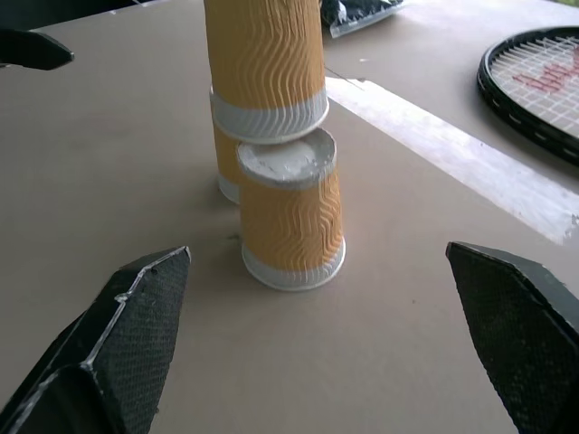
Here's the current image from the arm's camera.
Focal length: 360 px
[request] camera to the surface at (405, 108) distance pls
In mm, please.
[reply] 349 mm
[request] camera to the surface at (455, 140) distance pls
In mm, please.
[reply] 311 mm
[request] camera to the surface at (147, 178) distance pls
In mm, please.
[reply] 314 mm
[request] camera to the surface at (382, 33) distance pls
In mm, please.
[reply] 469 mm
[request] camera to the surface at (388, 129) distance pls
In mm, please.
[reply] 330 mm
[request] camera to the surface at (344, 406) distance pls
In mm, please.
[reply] 183 mm
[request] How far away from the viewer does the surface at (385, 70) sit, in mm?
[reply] 402 mm
